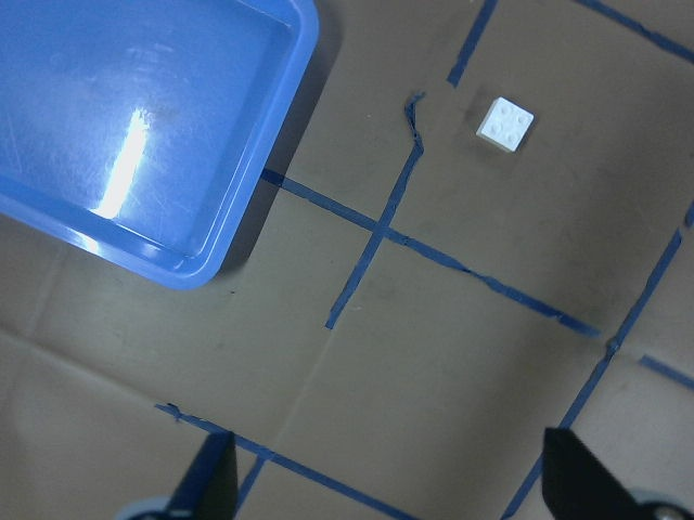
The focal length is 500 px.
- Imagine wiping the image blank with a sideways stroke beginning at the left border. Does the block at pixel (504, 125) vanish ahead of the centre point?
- no
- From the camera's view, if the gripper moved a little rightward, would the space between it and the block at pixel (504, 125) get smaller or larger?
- smaller
